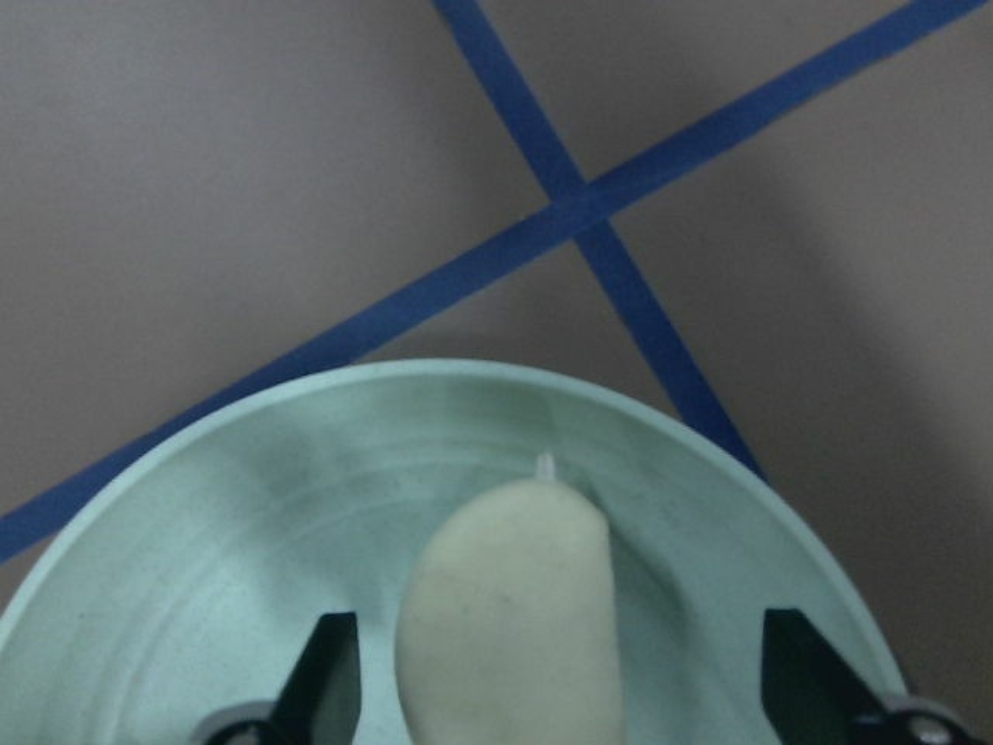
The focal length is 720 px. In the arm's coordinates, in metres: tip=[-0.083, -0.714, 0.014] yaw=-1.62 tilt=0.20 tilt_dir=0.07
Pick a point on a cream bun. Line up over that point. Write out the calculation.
Cream bun: pixel (512, 613)
Spot straight below the gripper: (556, 632)
Error right in the picture ≈ -0.010 m
Error up in the picture ≈ 0.011 m
Picture right, in the arm's axes = (cos(yaw), sin(yaw)) = (cos(-1.62), sin(-1.62)) = (-0.049, -0.999)
Picture up, in the arm's axes = (-sin(yaw), cos(yaw)) = (0.999, -0.049)
Move = error right * picture right + error up * picture up = -0.010 * (-0.049, -0.999) + 0.011 * (0.999, -0.049) = (0.011, 0.009) m
Goal = tip + move = (-0.083, -0.714) + (0.011, 0.009) = (-0.072, -0.705) m
Distance to move = sqrt(0.011^2 + 0.009^2) = 0.014 m
Lined up before moving (within 0.02 m)? 0.014 < 0.02, so yes
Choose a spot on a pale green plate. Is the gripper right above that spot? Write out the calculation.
Pale green plate: pixel (186, 575)
Spot straight below the gripper: (556, 632)
Error right in the picture ≈ -0.084 m
Error up in the picture ≈ 0.013 m
Picture right, in the arm's axes = (cos(yaw), sin(yaw)) = (cos(-1.62), sin(-1.62)) = (-0.049, -0.999)
Picture up, in the arm's axes = (-sin(yaw), cos(yaw)) = (0.999, -0.049)
Move = error right * picture right + error up * picture up = -0.084 * (-0.049, -0.999) + 0.013 * (0.999, -0.049) = (0.017, 0.083) m
Goal = tip + move = (-0.083, -0.714) + (0.017, 0.083) = (-0.066, -0.631) m
Distance to move = sqrt(0.017^2 + 0.083^2) = 0.085 m
Lined up (within 0.02 m)? 0.085 >= 0.02, so no
